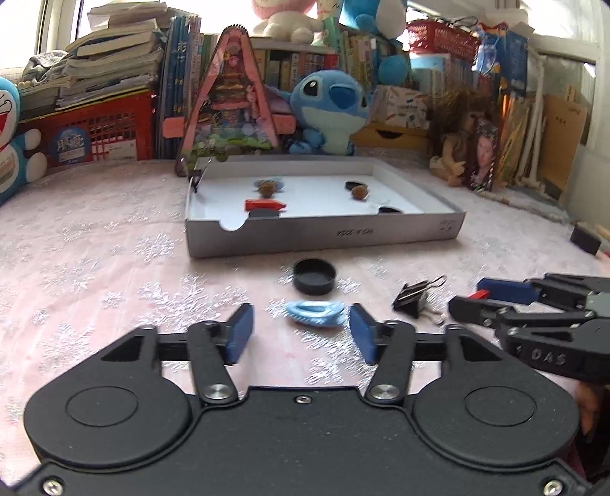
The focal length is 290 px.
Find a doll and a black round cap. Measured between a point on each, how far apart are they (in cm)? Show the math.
Doll: pixel (456, 112), depth: about 51.1 cm
Black round cap: pixel (314, 276), depth: about 22.0 cm
Difference across the image: about 44.6 cm
Depth difference = 51.1 - 22.0 = 29.1 cm
Straight-line distance = sqrt(difference across the image^2 + depth difference^2) = sqrt(44.6^2 + 29.1^2) = 53.3 cm
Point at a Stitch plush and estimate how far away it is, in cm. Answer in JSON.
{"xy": [329, 104], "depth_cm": 43.4}
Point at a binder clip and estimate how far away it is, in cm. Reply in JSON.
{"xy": [411, 300], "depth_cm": 19.0}
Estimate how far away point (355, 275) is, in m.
0.231
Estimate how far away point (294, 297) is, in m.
0.202
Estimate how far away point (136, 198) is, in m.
0.322
